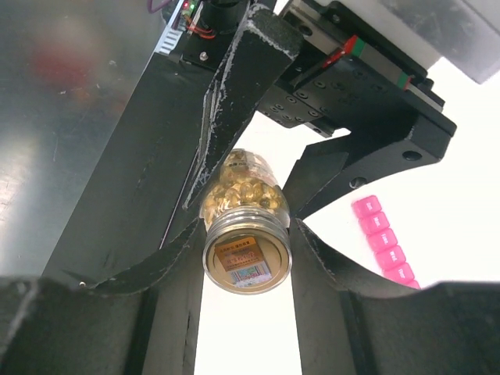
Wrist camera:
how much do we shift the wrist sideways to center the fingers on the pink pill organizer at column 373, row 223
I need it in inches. 7.6 inches right
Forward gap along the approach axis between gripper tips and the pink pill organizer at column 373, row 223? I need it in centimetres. 18.2 centimetres
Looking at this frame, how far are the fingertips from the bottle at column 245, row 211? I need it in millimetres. 11 millimetres
